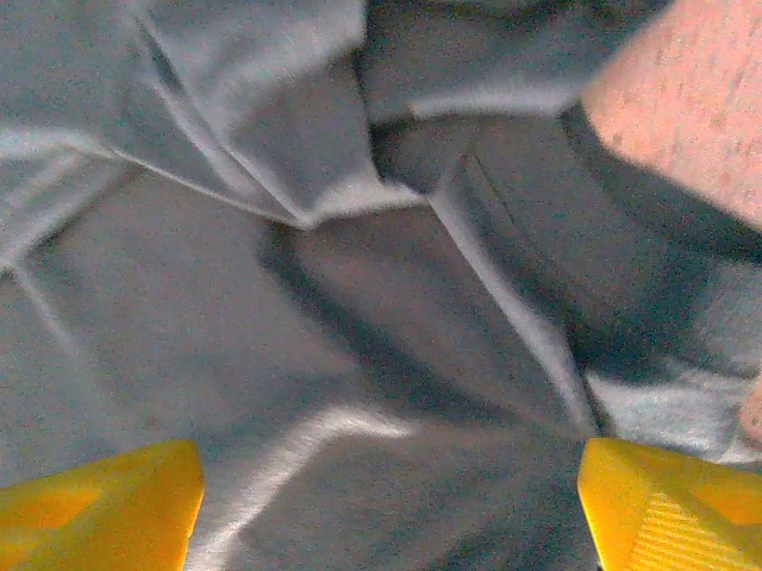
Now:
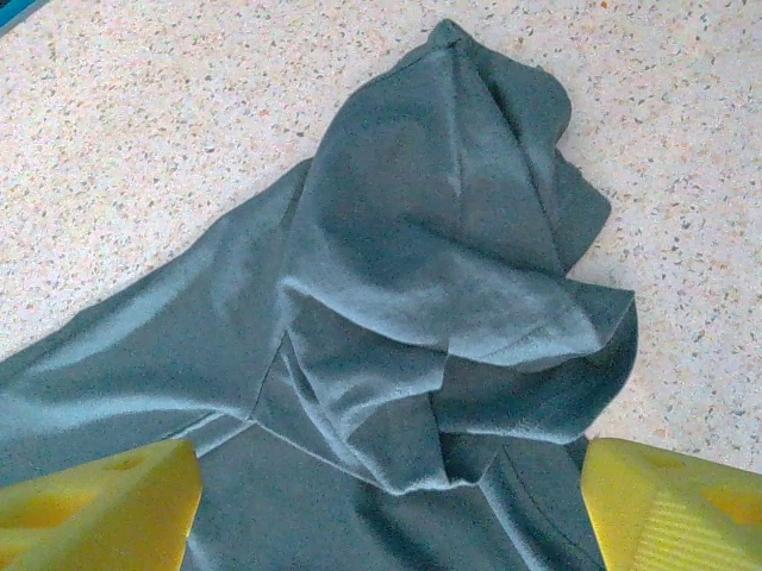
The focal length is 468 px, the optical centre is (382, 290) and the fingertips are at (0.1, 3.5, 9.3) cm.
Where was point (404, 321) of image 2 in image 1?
out of view
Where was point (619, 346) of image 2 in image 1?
out of view
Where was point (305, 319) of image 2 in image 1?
out of view
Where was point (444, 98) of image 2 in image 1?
out of view
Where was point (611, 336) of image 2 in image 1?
out of view
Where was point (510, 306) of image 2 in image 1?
out of view
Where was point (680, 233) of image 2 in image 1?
out of view
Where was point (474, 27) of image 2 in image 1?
out of view
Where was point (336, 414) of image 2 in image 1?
[207, 96]
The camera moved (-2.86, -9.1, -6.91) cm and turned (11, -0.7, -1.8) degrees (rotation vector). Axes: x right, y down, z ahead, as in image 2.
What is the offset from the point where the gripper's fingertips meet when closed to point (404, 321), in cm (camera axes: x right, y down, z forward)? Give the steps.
In image 1: out of view, so can't triangulate
Depth ≈ 20.6 cm
Right of the camera = (x - centre x) * depth / focal length = (404 - 382) * 20.6 / 468 = 1.0 cm
Down from the camera = (y - centre y) * depth / focal length = (321 - 290) * 20.6 / 468 = 1.4 cm
From the fingertips = (right, down, depth) - fingertips = (1.0, 1.4, 20.6) - (0.1, 3.5, 9.3) = (0.9, -2.1, 11.3) cm
Between the fingers? no
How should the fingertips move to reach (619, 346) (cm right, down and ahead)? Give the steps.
In image 1: out of view, so can't triangulate
Depth ≈ 21.4 cm
Right of the camera = (x - centre x) * depth / focal length = (619 - 382) * 21.4 / 468 = 10.8 cm
Down from the camera = (y - centre y) * depth / focal length = (346 - 290) * 21.4 / 468 = 2.6 cm
From the fingertips = (right, down, depth) - fingertips = (10.8, 2.6, 21.4) - (0.1, 3.5, 9.3) = (10.7, -0.9, 12.1) cm
Between the fingers? no
